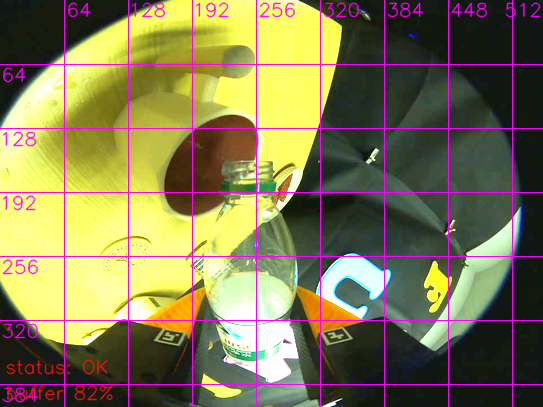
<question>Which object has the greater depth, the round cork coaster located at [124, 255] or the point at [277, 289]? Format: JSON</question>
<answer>{"estimate": "round cork coaster located at [124, 255]"}</answer>
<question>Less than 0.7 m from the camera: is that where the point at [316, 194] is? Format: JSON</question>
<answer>{"estimate": false}</answer>
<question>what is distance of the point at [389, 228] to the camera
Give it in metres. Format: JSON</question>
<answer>{"estimate_m": 0.78}</answer>
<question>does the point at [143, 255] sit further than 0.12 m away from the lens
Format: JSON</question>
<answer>{"estimate": true}</answer>
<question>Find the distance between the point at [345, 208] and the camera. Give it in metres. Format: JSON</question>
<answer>{"estimate_m": 0.82}</answer>
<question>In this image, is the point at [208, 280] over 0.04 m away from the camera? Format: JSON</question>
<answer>{"estimate": true}</answer>
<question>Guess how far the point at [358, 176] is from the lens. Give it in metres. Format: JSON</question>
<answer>{"estimate_m": 0.91}</answer>
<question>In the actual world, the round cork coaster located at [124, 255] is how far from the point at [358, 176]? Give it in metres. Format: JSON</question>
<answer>{"estimate_m": 1.01}</answer>
